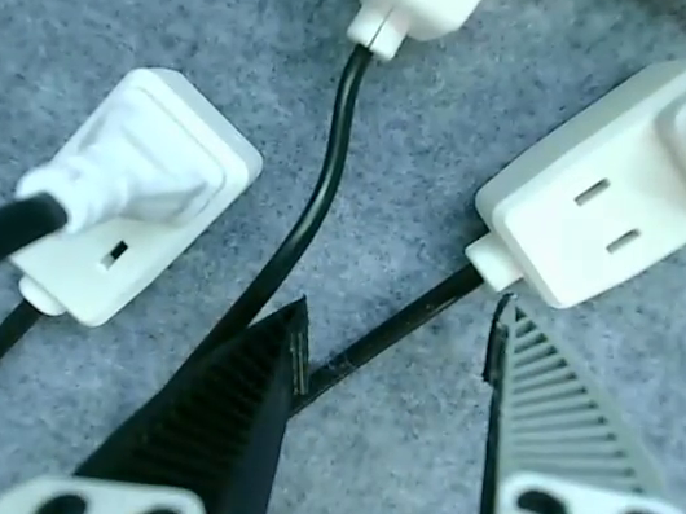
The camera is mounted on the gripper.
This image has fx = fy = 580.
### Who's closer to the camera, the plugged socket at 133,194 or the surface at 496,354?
the plugged socket at 133,194

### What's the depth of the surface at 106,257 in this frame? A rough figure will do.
about 11 cm

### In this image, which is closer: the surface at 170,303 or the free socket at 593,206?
the free socket at 593,206

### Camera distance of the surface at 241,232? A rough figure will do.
about 13 cm

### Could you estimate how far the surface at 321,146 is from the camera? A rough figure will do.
about 12 cm

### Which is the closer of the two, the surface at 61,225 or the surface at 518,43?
the surface at 61,225

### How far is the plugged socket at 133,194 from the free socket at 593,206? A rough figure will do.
about 8 cm

